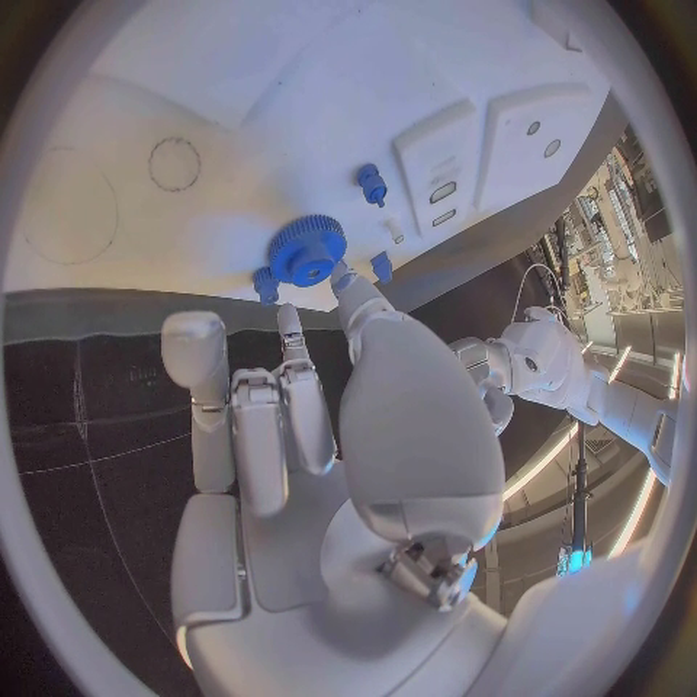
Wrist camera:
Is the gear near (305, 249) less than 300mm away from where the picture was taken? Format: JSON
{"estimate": true}
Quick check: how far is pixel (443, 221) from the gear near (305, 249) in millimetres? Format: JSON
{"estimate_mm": 136}
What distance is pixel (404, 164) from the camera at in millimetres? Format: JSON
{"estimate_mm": 92}
